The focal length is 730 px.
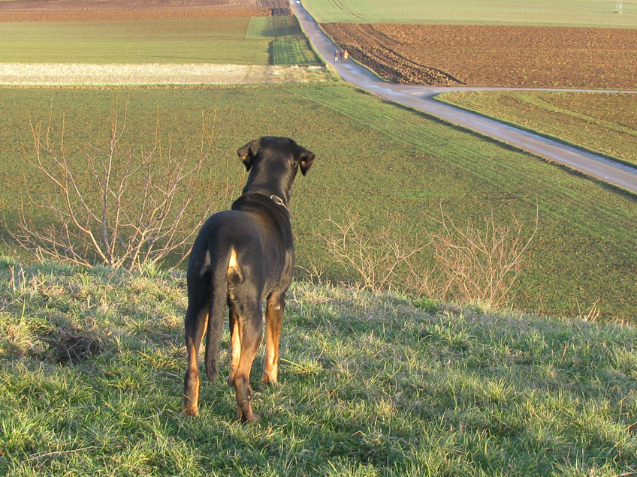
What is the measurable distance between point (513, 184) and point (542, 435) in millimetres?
21037

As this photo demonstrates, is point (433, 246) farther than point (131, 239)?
Yes

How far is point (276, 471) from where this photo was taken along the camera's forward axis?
381 cm

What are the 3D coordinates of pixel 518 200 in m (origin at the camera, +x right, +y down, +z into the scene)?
(6.12, -1.17, 22.83)

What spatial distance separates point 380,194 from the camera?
2321cm

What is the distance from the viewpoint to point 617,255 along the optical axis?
61.3 feet

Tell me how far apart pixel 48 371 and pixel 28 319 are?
838 mm

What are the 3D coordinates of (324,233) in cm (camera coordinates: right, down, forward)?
(16, -13, 1960)

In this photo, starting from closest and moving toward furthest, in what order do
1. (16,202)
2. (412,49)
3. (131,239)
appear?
(131,239) → (16,202) → (412,49)

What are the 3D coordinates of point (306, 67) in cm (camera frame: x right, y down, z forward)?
(-85, -1145, 4902)

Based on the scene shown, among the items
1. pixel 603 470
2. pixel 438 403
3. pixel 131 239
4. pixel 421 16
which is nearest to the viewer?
pixel 603 470

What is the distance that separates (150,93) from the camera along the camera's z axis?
40047 millimetres

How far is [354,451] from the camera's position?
4.16 m

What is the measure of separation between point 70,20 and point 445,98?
2009 inches

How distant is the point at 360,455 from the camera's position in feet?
13.5

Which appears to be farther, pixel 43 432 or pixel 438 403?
pixel 438 403

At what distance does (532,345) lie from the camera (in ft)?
21.0

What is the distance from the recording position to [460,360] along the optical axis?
5.90 m

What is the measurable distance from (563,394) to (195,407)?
2.51m

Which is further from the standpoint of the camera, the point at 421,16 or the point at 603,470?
the point at 421,16

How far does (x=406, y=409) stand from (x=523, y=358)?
180cm

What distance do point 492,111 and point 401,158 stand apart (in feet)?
36.9

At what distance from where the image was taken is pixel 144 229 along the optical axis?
12486 millimetres
